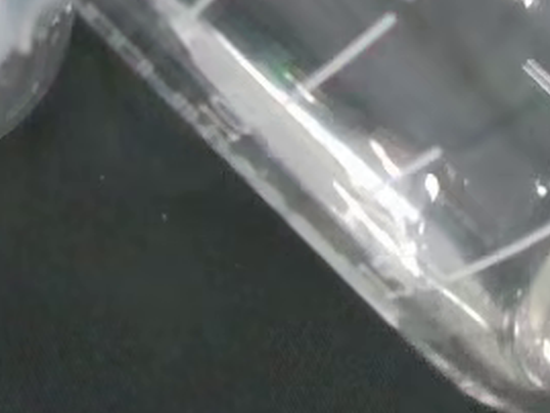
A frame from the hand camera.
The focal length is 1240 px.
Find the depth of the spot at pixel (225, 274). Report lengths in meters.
Roughly 0.242 meters

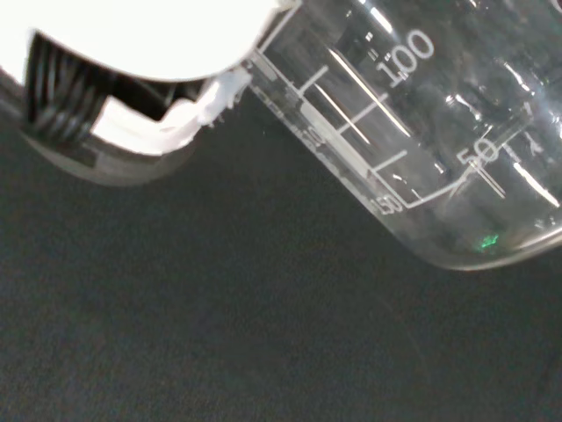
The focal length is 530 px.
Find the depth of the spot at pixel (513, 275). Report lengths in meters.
Roughly 0.287 meters

